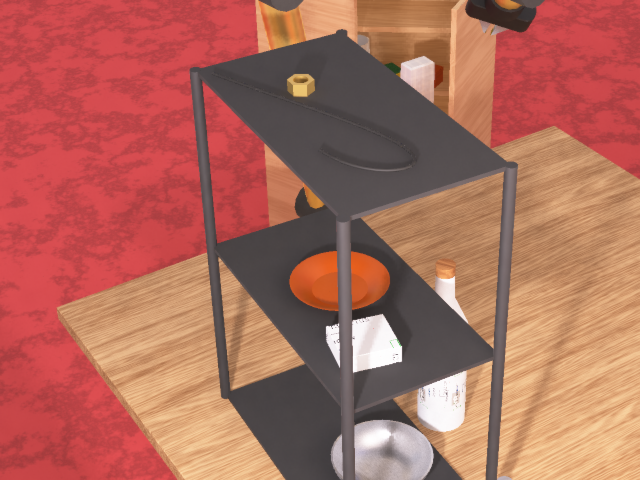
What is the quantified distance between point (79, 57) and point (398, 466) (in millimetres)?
3501

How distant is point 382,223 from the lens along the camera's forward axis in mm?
2554

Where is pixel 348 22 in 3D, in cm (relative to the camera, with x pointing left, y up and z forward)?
(-7.3, 56.1, 334.0)

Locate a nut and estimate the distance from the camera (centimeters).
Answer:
(300, 85), 172.2 centimeters

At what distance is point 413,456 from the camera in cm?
199.1

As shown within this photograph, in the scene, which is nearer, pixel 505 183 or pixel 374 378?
pixel 505 183

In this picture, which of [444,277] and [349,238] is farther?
[444,277]

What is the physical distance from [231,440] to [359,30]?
1.719 meters

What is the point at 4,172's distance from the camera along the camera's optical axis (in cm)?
443.7

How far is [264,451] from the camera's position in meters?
2.038

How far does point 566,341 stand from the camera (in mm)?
2238

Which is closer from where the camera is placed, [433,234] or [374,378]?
[374,378]

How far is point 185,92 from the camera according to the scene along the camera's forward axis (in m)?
4.875

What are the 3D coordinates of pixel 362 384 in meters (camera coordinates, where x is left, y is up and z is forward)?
(-0.056, -0.190, 1.701)

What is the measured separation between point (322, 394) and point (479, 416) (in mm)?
259

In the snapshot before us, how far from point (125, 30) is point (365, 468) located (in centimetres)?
366.5

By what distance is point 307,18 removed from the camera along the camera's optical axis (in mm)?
3409

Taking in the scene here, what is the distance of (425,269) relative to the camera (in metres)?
2.423
